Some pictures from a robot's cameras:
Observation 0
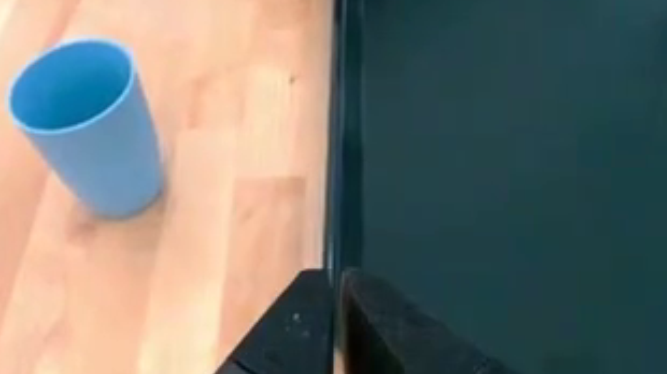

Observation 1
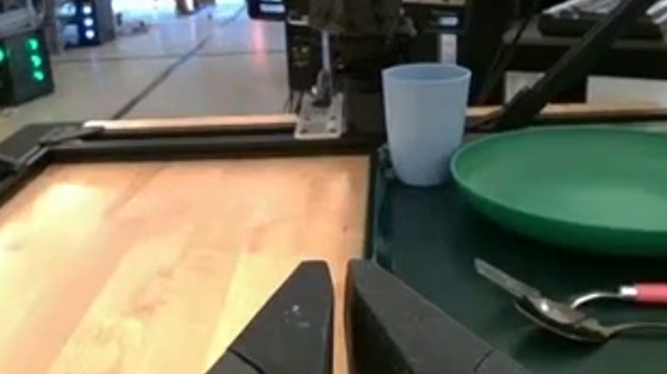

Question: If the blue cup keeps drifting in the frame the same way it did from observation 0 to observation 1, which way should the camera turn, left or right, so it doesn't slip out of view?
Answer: right

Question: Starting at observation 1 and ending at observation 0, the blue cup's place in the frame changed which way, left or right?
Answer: left

